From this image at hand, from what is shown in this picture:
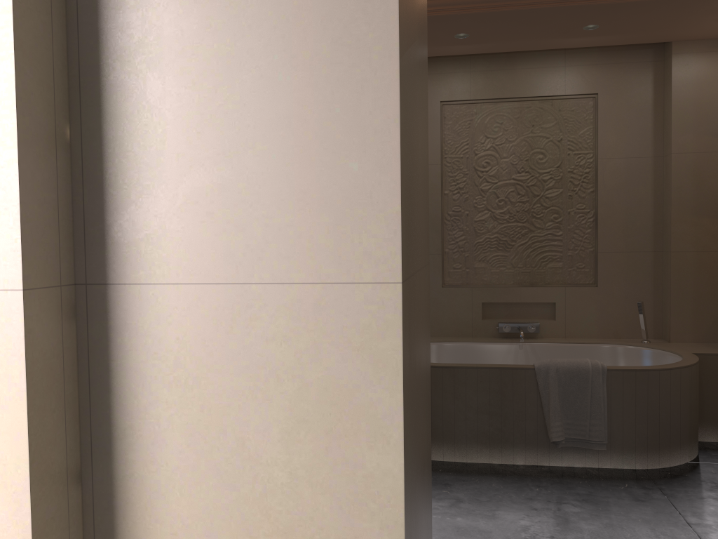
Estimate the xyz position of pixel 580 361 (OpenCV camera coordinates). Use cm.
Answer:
(119, 49, 333)

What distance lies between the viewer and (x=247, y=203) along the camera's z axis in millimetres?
862

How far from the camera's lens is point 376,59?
83cm

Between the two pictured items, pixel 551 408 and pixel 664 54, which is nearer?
pixel 551 408

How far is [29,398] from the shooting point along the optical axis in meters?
0.81

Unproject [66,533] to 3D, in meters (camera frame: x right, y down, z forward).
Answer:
(-0.42, 0.37, 0.88)

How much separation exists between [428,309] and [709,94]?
3.43 metres

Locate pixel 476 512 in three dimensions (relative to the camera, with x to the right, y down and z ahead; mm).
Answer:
(529, 1094, 2801)

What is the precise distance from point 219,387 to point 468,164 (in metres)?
3.80

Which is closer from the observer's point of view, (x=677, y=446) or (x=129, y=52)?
(x=129, y=52)

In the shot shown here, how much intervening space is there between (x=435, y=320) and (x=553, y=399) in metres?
1.36

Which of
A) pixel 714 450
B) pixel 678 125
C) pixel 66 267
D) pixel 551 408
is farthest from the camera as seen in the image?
pixel 678 125

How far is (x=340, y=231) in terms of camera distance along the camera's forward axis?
0.84 metres

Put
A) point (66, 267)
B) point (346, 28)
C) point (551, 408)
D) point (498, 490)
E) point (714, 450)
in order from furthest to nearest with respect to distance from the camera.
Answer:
point (714, 450) → point (551, 408) → point (498, 490) → point (66, 267) → point (346, 28)

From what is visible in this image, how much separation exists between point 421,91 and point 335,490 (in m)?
0.85

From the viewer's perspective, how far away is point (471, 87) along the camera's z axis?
4.38m

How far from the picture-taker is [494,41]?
3.97 meters

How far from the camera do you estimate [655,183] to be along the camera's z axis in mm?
4215

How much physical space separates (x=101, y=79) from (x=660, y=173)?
4120mm

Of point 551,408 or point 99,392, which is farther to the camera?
point 551,408

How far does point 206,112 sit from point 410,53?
14.1 inches

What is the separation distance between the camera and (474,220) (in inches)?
175

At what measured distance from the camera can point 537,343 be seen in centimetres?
423
